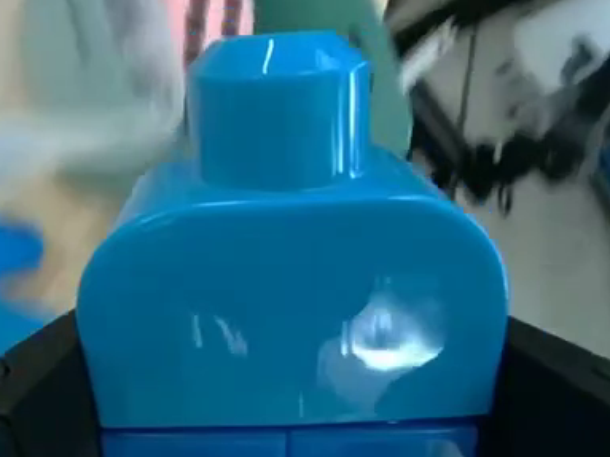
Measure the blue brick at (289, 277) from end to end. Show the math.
Real size ≈ 6.1 cm
Edge pixels: (279, 35), (296, 424)
Apparent size = √((296 − 279)² + (424 − 35)²) = 389 px
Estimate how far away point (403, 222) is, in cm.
7.1
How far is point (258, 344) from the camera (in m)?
0.077
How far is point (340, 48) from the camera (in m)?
0.079
